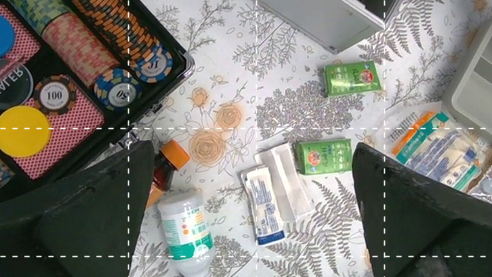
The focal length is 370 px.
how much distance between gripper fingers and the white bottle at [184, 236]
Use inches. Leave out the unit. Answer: 9.4
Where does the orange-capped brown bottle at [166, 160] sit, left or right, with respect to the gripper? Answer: left
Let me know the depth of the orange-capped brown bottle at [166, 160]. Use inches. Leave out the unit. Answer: 14.3
